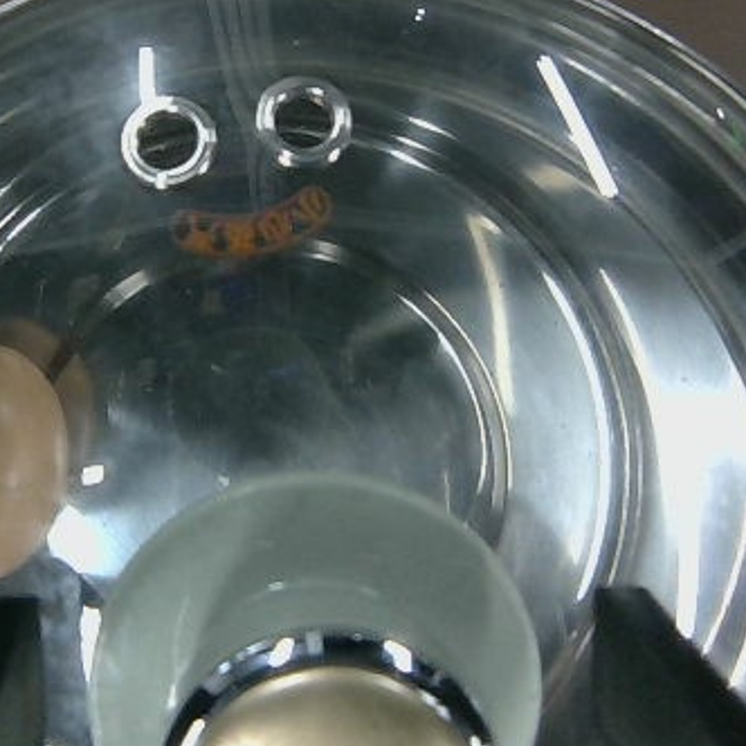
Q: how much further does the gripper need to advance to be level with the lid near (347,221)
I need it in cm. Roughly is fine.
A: 11
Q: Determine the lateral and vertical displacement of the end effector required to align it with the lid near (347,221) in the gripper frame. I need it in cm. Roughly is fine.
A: 2 to the right, 6 up
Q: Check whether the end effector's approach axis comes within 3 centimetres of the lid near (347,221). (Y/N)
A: N
